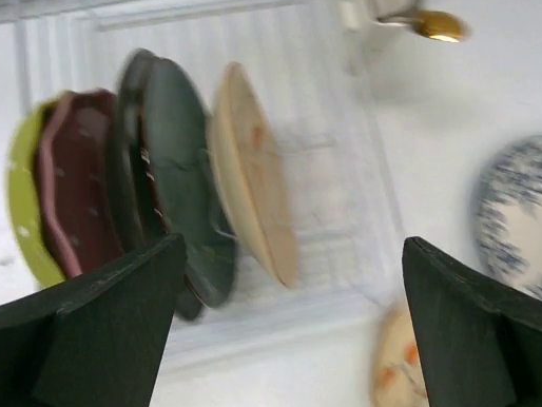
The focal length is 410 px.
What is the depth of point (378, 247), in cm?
46.5
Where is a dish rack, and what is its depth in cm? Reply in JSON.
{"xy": [263, 11], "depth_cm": 51.5}
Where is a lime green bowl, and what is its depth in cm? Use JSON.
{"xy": [21, 190], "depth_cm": 26.6}
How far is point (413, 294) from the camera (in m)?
0.135
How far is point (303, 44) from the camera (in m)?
0.509
